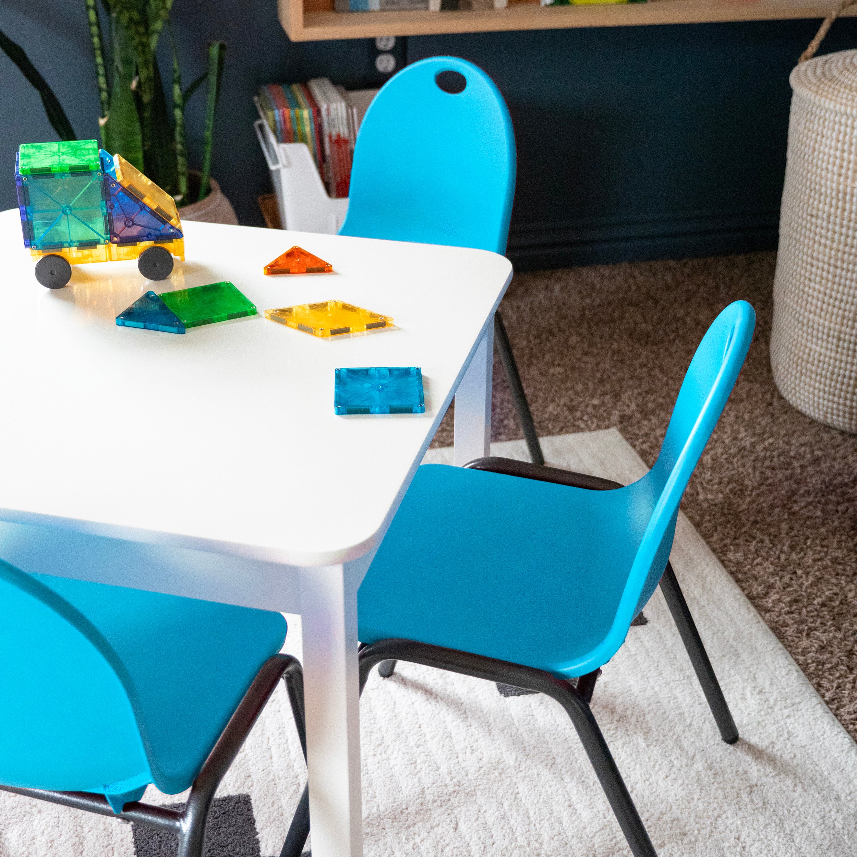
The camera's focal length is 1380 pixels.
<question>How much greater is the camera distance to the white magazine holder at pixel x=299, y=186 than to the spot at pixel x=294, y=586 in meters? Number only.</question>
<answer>1.00</answer>
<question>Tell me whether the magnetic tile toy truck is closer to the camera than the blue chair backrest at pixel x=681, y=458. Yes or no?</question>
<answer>No.</answer>
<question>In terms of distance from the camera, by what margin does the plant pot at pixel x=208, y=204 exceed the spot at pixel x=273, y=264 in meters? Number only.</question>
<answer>0.71</answer>
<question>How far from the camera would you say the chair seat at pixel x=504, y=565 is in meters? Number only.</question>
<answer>1.35</answer>
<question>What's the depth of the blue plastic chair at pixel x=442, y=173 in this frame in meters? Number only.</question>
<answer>1.78</answer>
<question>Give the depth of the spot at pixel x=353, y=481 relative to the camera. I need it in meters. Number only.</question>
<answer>1.15</answer>
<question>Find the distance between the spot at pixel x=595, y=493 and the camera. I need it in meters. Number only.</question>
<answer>1.43</answer>
